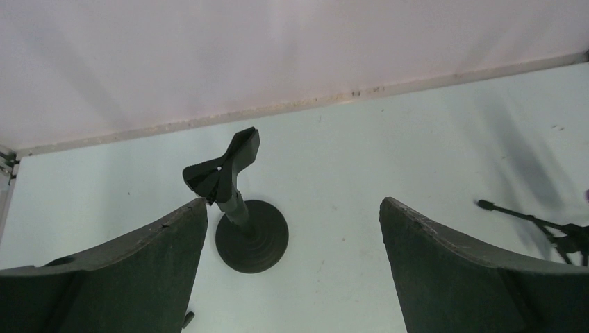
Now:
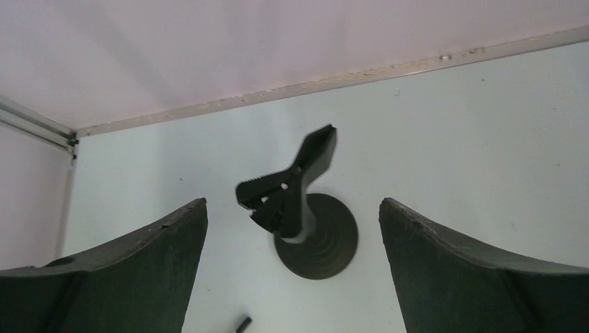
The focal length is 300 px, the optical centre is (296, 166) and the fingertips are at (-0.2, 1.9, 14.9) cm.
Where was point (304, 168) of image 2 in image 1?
[233, 156]
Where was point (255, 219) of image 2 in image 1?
[197, 193]
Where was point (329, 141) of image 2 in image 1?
[252, 138]
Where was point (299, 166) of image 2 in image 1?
[229, 155]
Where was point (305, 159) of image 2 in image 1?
[234, 150]
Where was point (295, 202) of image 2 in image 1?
[227, 180]
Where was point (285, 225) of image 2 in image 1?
[219, 198]
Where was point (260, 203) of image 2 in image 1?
[201, 181]
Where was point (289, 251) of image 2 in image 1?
[227, 248]
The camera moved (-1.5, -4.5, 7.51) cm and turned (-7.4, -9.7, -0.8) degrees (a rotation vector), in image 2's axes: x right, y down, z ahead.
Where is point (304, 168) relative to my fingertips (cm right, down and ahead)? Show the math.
In image 1: (233, 156)
Lens distortion: small
With the camera's turn undone = (233, 156) rotated by (7.4, 9.7, 0.8) degrees = (285, 117)
Parallax in y = 117 − 168 = -51 px
Pixels from centre = 117 − 166 = -49 px
Depth = (focal length × move down − pixels from centre × move ahead) / parallax = (300 × (-4.5) − (-49) × 7.51) / (-51) = (-1350 − (-367.99)) / (-51) = -982.01 / (-51) = 19.3 cm
Right of the camera = (x − centre x) × depth / focal length = (304 − 296) × 19.3 / 300 = 0.5 cm
Down from the camera = (y − centre y) × depth / focal length = (168 − 166) × 19.3 / 300 = 0.1 cm
Offset = (right, down, depth) − fingertips = (0.5, 0.1, 19.3) − (-0.2, 1.9, 14.9) = (0.7, -1.8, 4.4) cm
Would closing now pinch that exact spot? no
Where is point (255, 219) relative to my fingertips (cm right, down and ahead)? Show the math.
In image 1: (197, 193)
Lens distortion: small
With the camera's turn undone = (197, 193) rotated by (7.4, 9.7, 0.8) degrees = (251, 153)
Parallax in y = 153 − 219 = -66 px
Pixels from centre = 153 − 166 = -13 px
Depth = (focal length × move down − pixels from centre × move ahead) / parallax = (300 × (-4.5) − (-13) × 7.51) / (-66) = (-1350 − (-97.63)) / (-66) = -1252.37 / (-66) = 19.0 cm
Right of the camera = (x − centre x) × depth / focal length = (255 − 296) × 19.0 / 300 = -2.6 cm
Down from the camera = (y − centre y) × depth / focal length = (219 − 166) × 19.0 / 300 = 3.4 cm
Offset = (right, down, depth) − fingertips = (-2.6, 3.4, 19.0) − (-0.2, 1.9, 14.9) = (-2.4, 1.5, 4.1) cm
Would closing now pinch that exact spot? no
